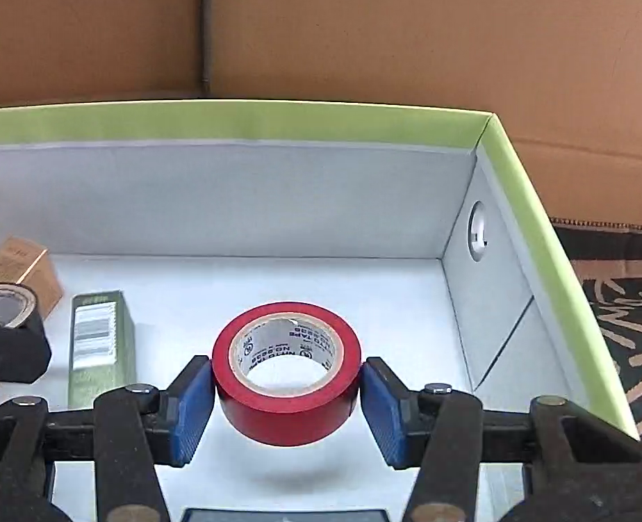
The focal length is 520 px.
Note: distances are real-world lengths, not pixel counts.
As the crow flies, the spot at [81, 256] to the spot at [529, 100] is 225 millimetres.
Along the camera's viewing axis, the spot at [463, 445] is 76 millimetres out.
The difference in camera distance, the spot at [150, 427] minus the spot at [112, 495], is 29 millimetres.
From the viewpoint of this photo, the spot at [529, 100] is 219 millimetres away.
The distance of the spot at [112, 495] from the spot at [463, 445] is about 52 millimetres.
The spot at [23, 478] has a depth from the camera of 61 millimetres.
